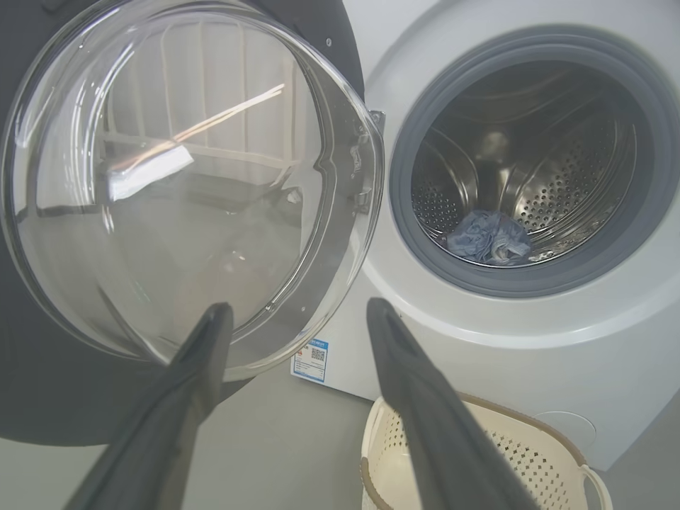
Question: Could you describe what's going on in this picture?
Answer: A robot's gripper is held in front of a white front-loading washing machine. Some crumpled bluish fabric lies in the metal drum, and a cream basket with holes in its sides sits below.

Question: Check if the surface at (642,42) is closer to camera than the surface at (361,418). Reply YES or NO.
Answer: YES

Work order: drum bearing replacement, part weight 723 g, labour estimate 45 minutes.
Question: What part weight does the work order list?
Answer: The listed part weight is 723 g.

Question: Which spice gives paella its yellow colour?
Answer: Saffron

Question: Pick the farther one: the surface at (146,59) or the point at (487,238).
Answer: the point at (487,238)

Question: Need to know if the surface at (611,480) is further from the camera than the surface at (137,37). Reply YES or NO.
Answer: YES

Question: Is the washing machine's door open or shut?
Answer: The door is wide open.

